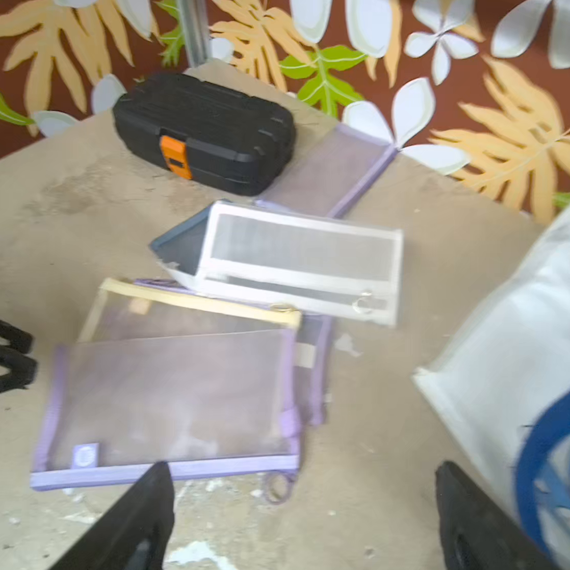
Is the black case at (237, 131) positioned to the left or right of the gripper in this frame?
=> Left.
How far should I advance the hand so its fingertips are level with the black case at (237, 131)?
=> Approximately 427 mm.
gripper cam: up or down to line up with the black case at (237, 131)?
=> Up.
